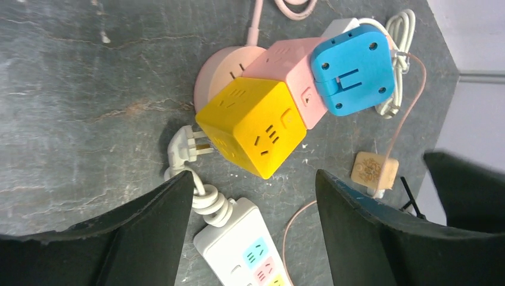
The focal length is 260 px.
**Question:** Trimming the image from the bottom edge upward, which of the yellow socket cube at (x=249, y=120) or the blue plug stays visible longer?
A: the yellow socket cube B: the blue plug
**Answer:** B: the blue plug

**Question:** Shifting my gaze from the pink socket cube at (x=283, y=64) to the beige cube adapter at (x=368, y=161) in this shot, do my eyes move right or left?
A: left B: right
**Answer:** B: right

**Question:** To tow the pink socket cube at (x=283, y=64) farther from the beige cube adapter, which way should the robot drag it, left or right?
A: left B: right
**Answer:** A: left

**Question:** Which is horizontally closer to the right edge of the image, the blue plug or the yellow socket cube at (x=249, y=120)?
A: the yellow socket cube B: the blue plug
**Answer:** B: the blue plug

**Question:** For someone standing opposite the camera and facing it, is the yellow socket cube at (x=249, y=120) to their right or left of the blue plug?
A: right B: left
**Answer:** A: right

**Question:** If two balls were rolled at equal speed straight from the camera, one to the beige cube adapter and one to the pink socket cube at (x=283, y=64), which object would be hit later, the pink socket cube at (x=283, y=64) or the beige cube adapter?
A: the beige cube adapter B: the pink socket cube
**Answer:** A: the beige cube adapter

